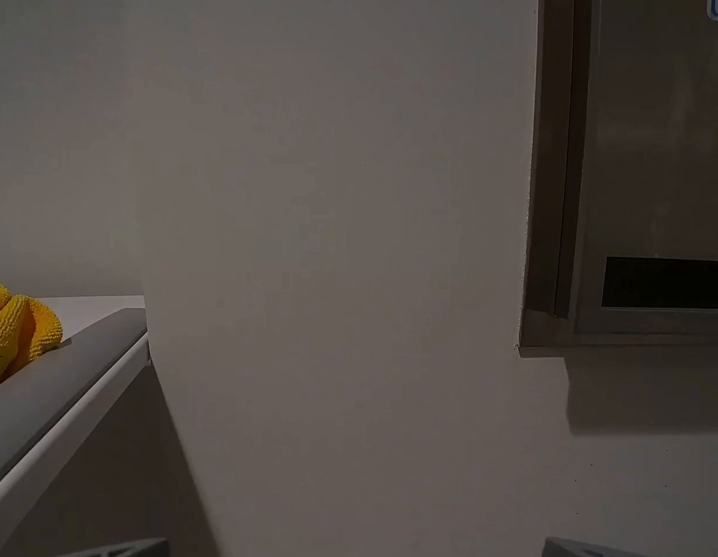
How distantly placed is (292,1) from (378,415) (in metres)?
0.300

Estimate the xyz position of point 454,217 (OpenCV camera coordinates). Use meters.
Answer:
(0.069, -0.045, 0.418)

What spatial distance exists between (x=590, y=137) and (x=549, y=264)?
0.299ft

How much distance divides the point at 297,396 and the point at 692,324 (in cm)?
29.1

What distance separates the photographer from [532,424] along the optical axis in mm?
443

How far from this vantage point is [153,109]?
39.7 centimetres

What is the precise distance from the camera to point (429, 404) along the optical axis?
0.436 metres

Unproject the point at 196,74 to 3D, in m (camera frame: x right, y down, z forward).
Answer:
(-0.109, -0.140, 0.396)

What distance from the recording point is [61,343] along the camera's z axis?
1.091 feet

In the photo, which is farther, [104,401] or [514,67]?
[514,67]

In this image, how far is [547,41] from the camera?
1.313 ft

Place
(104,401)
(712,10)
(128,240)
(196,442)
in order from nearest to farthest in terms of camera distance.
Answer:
(104,401), (712,10), (196,442), (128,240)

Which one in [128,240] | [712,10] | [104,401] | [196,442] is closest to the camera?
[104,401]

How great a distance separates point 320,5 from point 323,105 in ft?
0.214

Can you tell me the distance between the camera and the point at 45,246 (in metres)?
0.658

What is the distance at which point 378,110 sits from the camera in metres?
0.406

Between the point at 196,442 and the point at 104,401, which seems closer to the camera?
the point at 104,401

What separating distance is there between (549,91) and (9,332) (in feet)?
1.200

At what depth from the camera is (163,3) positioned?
38.9cm

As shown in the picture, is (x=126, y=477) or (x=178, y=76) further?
(x=126, y=477)

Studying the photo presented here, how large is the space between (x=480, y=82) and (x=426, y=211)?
0.094 metres

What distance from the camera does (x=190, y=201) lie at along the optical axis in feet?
1.333

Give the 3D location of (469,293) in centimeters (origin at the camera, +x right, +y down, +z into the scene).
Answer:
(8.3, 0.9, 42.6)
